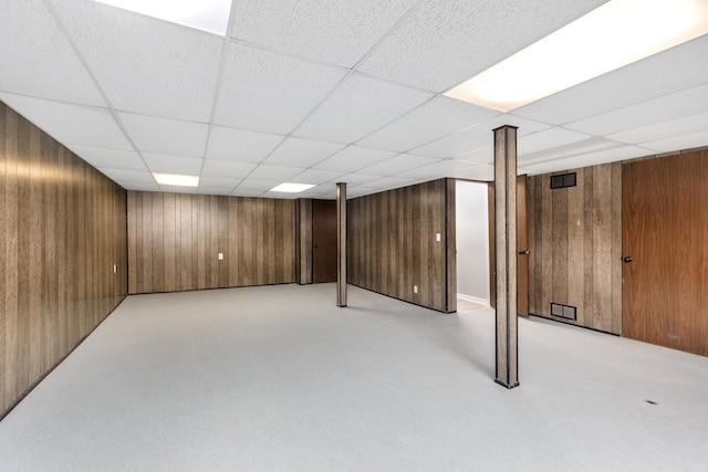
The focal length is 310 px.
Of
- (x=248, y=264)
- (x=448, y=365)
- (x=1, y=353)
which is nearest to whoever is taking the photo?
(x=1, y=353)

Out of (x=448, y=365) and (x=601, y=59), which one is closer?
(x=601, y=59)

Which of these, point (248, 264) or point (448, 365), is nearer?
point (448, 365)

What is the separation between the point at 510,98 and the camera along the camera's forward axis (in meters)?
2.24

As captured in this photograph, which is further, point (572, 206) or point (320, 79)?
point (572, 206)

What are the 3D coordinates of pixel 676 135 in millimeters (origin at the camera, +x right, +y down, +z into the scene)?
(2990, -933, 2910)

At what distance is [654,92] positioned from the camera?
1990 millimetres

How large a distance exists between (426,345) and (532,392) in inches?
49.1

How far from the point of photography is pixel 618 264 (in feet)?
13.2

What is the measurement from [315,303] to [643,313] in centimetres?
467

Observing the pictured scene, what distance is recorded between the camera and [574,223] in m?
4.43

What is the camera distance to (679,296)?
352 centimetres

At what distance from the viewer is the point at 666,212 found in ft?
11.8

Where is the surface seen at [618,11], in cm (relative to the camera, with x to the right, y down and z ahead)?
(114, -97, 135)

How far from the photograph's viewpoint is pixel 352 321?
466cm

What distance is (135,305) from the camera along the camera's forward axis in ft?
18.3

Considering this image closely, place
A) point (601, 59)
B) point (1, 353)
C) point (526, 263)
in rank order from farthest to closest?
point (526, 263) > point (1, 353) > point (601, 59)

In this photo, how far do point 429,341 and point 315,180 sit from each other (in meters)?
3.11

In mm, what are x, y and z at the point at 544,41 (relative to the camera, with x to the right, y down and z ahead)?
(975, -995, 1604)

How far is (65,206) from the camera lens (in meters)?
3.23

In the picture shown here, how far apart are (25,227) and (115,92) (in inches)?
57.8

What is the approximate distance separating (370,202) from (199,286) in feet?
14.2

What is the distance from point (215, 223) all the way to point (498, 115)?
654cm
